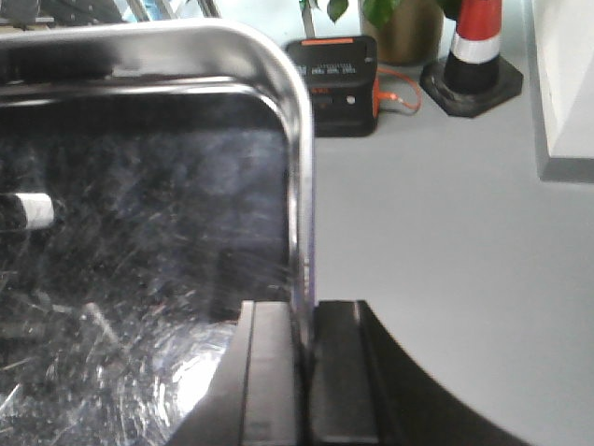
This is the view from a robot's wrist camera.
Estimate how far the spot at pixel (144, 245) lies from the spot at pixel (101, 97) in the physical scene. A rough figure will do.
3 inches

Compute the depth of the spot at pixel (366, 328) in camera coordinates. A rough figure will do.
4 inches

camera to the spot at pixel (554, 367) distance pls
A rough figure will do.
43 inches

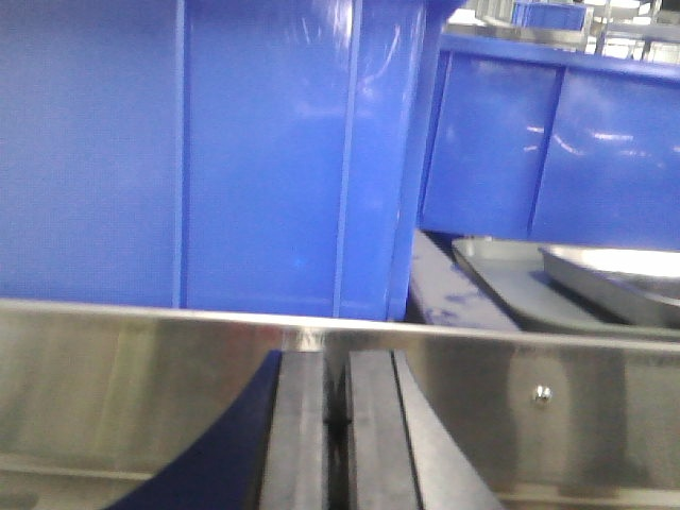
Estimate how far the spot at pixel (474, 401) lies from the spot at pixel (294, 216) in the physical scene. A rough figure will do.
5 inches

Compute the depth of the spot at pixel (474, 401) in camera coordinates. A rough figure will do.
9 inches

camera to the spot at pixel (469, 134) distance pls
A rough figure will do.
20 inches

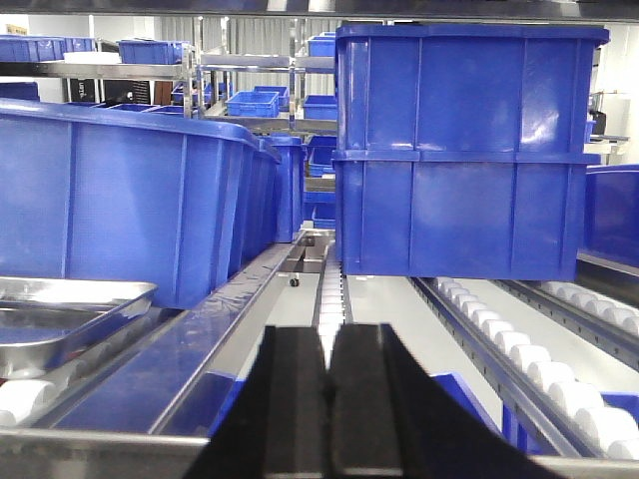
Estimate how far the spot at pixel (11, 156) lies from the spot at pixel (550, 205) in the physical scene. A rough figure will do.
24 inches

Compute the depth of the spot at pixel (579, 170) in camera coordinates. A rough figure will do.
25 inches

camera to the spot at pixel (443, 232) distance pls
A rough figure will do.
26 inches

